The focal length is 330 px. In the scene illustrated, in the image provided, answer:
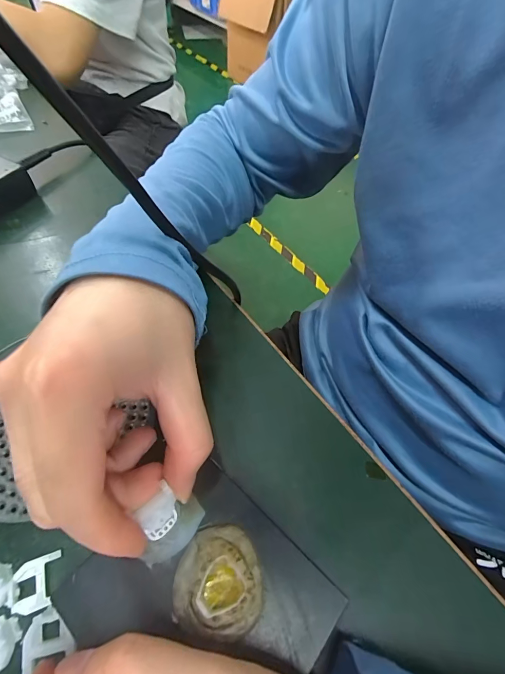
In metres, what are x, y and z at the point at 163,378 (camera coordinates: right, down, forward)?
(-0.039, 0.017, 0.146)

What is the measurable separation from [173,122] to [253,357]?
781mm

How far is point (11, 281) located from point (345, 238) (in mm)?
1322

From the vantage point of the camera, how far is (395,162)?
21.5 centimetres

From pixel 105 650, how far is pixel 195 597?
3.7cm

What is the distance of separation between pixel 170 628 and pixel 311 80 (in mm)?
328

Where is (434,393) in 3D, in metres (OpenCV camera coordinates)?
(0.143, 0.043, 0.266)

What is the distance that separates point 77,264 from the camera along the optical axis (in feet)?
0.49

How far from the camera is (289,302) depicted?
1333 mm

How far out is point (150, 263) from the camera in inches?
5.89

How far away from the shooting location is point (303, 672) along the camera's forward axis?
15.3 cm

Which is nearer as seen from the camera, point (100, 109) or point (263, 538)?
point (263, 538)

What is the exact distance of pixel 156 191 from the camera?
192 mm

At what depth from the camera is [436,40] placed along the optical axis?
6.61 inches

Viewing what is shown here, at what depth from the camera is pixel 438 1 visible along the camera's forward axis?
0.16 m

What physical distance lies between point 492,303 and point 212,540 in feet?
0.67

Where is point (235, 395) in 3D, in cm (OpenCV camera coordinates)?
(-1.2, 3.9, 23.5)

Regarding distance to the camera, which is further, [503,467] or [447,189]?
[503,467]

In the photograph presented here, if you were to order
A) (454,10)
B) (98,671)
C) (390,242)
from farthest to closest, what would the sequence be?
(390,242), (454,10), (98,671)

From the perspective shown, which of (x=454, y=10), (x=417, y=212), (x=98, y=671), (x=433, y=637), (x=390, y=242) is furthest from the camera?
(x=390, y=242)

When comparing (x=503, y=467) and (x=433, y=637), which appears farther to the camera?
(x=503, y=467)

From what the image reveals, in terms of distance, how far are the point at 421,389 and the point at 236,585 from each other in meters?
0.20

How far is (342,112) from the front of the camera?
230 mm
